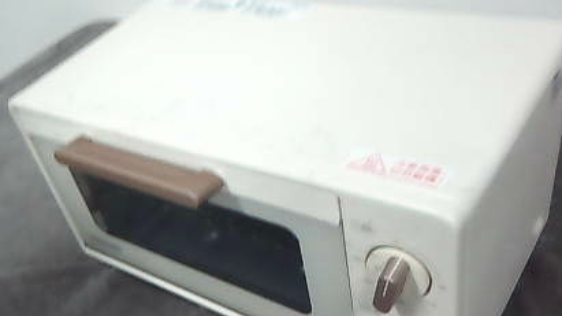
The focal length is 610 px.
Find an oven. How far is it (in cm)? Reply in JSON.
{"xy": [306, 141], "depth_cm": 36.2}
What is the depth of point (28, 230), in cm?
69.7
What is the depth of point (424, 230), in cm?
30.9
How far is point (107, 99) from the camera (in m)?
0.460
